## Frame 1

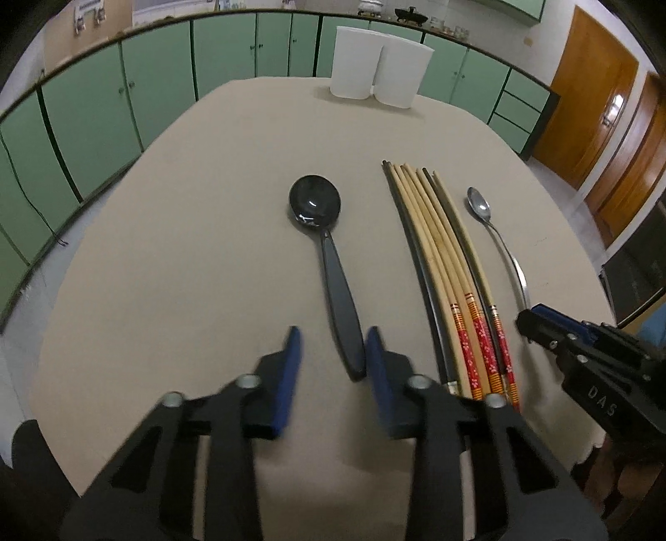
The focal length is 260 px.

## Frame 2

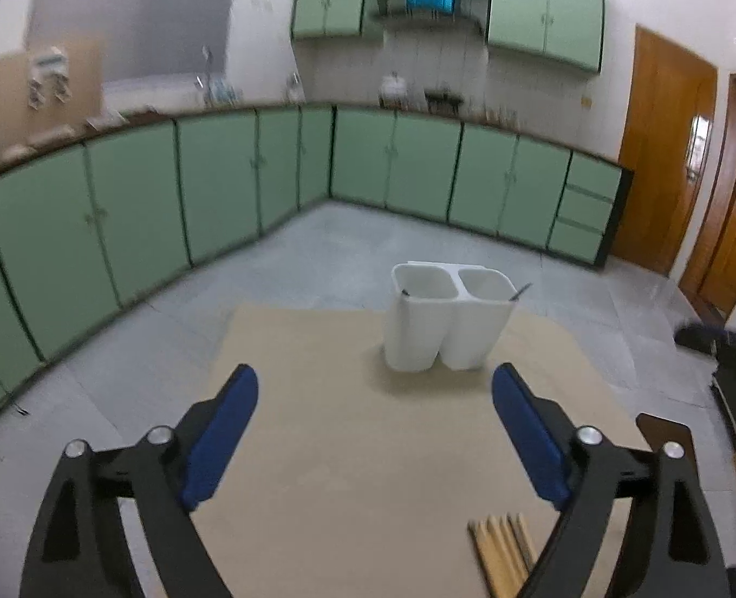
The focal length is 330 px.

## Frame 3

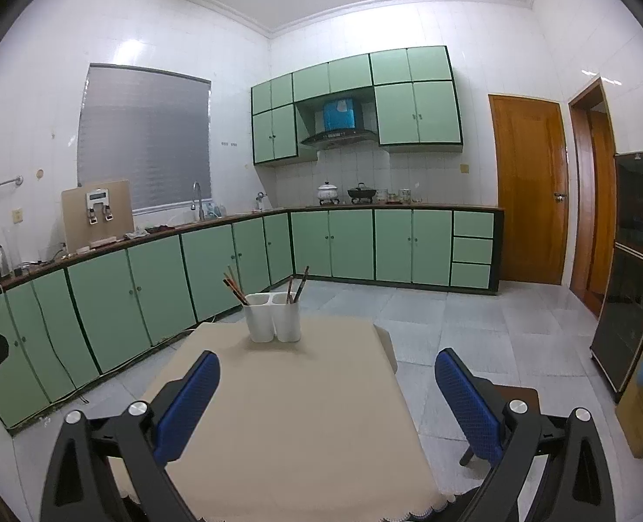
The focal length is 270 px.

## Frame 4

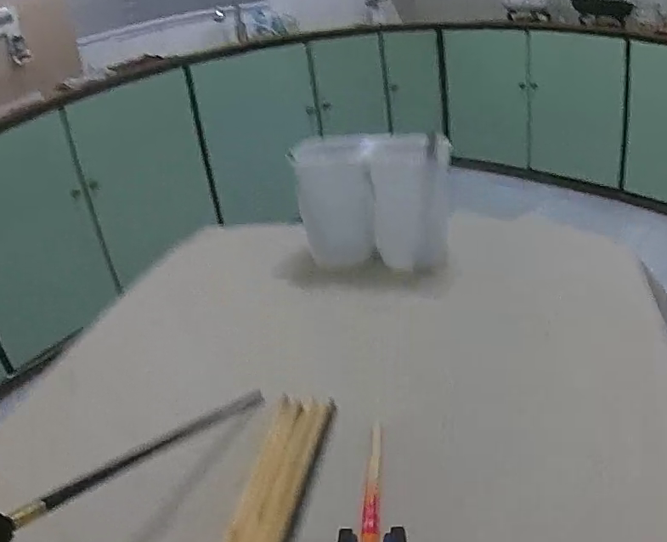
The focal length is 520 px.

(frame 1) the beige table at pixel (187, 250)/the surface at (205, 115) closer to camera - the beige table at pixel (187, 250)
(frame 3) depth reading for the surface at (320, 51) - 274 cm
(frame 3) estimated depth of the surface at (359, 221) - 251 cm
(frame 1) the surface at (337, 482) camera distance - 9 cm
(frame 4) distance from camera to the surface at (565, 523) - 24 cm
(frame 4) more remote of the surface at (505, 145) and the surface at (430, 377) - the surface at (505, 145)
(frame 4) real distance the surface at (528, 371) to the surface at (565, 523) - 14 cm
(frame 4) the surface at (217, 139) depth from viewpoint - 176 cm
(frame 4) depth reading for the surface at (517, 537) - 24 cm
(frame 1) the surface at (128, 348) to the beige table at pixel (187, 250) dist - 8 cm
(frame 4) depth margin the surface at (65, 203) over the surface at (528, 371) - 107 cm
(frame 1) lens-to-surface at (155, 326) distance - 12 cm
